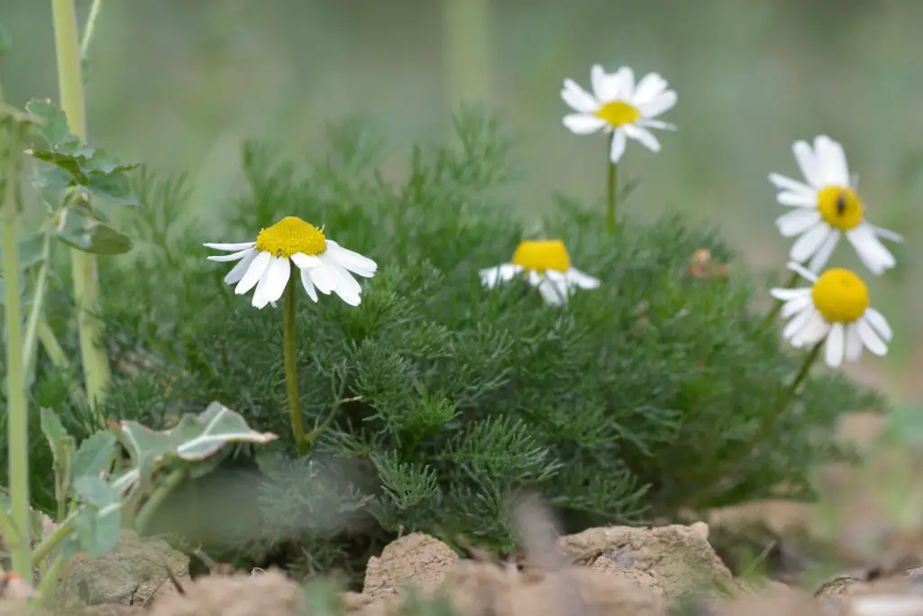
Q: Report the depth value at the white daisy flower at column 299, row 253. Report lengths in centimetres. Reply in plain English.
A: The estimated depth of the white daisy flower at column 299, row 253 from the camera is 31.3 cm.
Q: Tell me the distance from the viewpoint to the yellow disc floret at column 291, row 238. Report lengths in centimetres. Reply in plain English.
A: The depth of the yellow disc floret at column 291, row 238 is 31.5 cm.
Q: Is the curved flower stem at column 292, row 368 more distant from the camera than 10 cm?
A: yes
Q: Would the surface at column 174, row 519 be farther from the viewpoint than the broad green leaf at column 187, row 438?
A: yes
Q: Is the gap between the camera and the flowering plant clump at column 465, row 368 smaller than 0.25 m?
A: no
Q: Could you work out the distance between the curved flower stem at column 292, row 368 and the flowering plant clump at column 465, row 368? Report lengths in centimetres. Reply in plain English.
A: The estimated distance from the flowering plant clump at column 465, row 368 to the curved flower stem at column 292, row 368 is 4.1 cm.
